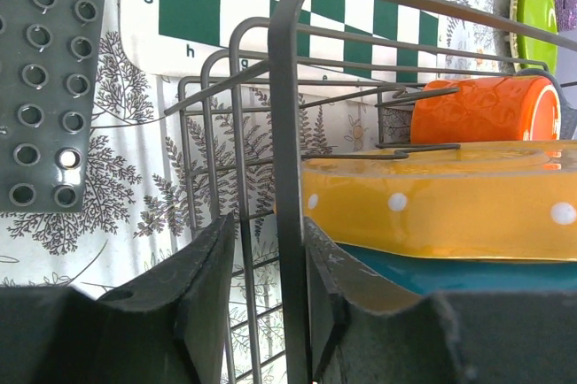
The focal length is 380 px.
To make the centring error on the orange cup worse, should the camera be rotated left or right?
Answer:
left
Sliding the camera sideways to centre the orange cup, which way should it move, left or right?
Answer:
right
